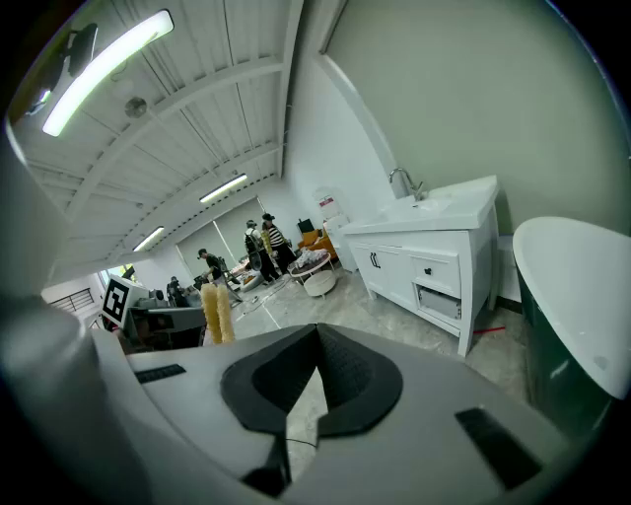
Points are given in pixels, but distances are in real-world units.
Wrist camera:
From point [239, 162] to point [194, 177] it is 1.0 meters.
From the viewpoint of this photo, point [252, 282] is 3.8 meters away.
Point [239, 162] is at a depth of 2.7 meters.
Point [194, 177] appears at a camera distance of 2.4 meters.
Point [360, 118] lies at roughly 1.0 meters from the camera.
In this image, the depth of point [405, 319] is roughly 1.0 meters.
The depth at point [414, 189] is 0.9 meters.
